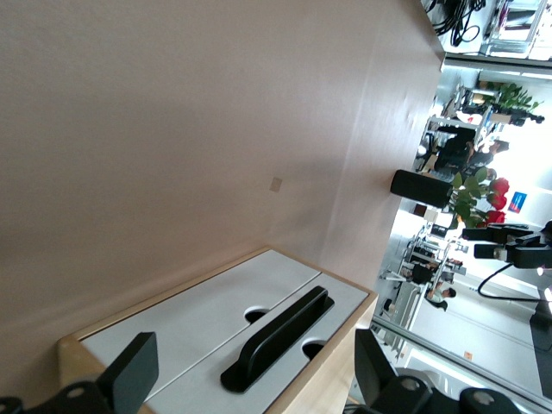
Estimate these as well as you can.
> Tell me if the drawer panel seen at [345, 297] is beyond 30 in from the camera. (yes/no)
no
> Estimate how far from the lens pixel [101, 280] is. Give it in inches. Round it. Just the number.
13
> does pixel [45, 194] sit further than 20 in away from the lens
(yes/no)
no
> Guess how far pixel [193, 206] is from the lens. Give it in inches. Round it. Just the number.
16
> By what amount is pixel [226, 379] deeper than pixel [15, 73] (inches)? Round it. Just the number.
3
